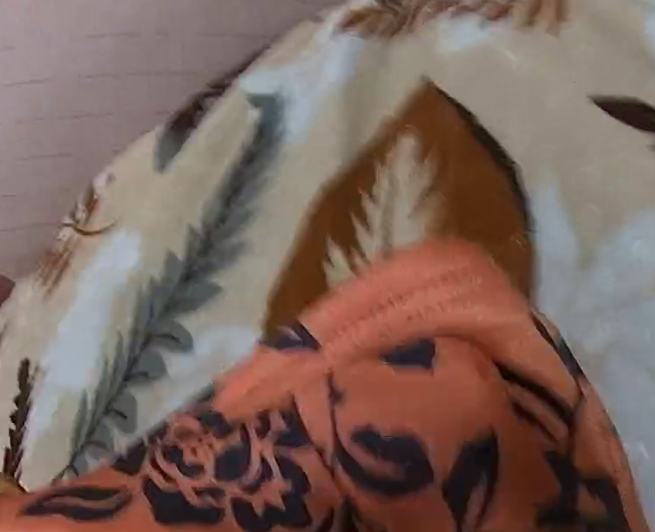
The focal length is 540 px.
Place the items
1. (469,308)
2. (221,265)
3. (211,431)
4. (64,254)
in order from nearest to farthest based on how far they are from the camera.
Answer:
(469,308) < (211,431) < (221,265) < (64,254)

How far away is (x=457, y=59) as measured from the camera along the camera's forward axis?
0.770 ft

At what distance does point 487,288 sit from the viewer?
0.116m

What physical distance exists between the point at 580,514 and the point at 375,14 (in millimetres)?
277

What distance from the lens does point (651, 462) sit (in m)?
0.107

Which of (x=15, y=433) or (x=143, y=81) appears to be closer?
(x=15, y=433)

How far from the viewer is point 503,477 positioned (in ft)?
0.306

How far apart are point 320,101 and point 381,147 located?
2.22 inches

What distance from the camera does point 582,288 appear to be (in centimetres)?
14.6

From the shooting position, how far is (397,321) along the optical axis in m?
0.122

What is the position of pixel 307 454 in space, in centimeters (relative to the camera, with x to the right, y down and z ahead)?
(-0.5, 4.5, 12.2)

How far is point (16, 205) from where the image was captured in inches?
16.48

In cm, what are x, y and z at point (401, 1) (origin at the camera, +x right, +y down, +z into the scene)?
(4.6, -16.5, 29.7)

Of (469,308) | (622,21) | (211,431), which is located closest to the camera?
(469,308)

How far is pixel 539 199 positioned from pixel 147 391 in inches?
6.99

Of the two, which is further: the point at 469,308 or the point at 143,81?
the point at 143,81

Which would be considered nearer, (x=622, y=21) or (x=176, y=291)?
(x=622, y=21)

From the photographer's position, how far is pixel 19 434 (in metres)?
0.272

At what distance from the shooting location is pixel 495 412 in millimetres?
101

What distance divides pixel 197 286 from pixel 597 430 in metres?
0.186

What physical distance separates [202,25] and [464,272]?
13.64 inches

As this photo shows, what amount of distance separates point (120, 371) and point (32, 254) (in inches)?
10.59

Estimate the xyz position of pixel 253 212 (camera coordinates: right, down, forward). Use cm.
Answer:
(-3.3, -2.6, 24.8)
